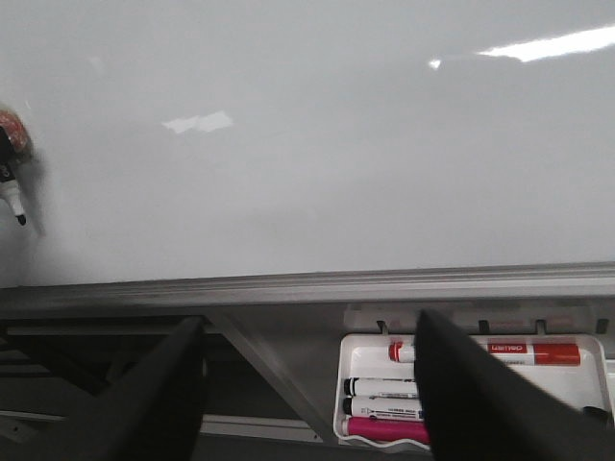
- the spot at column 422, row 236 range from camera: 26.2 centimeters
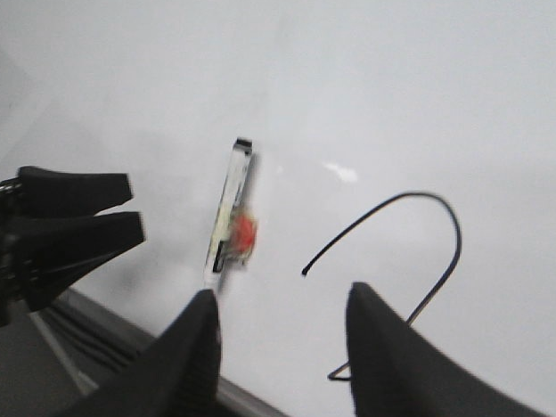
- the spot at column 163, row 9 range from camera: 42.2 centimeters
